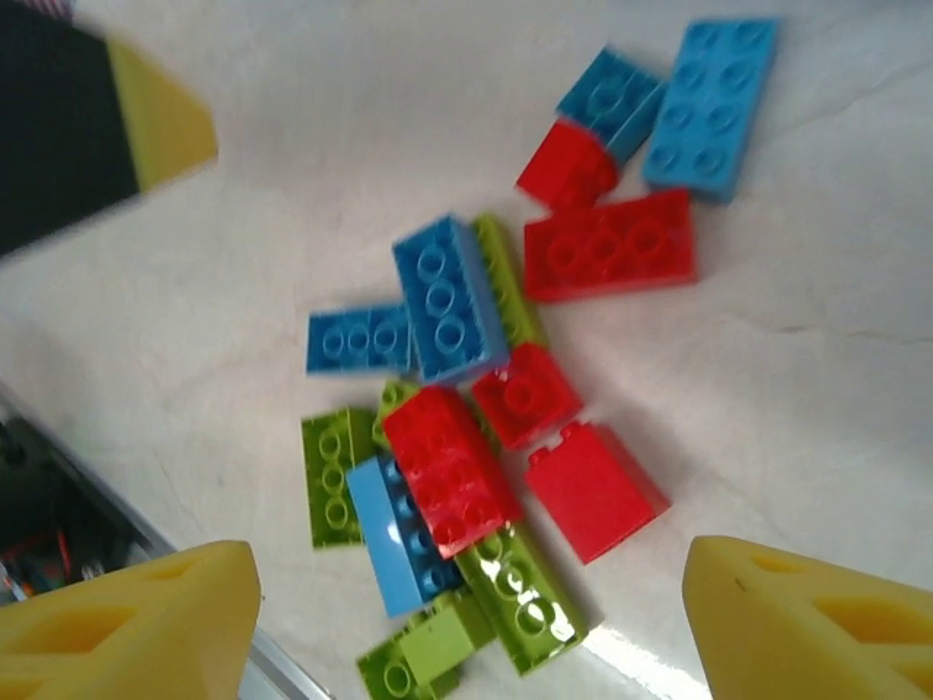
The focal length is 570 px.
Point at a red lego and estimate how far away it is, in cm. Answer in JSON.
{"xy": [591, 484], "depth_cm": 19.9}
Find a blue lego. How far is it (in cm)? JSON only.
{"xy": [413, 575], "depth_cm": 23.0}
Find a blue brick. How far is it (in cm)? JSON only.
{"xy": [726, 57], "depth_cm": 20.8}
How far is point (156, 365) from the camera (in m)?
0.388
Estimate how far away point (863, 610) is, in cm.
7.0
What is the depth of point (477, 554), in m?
0.236
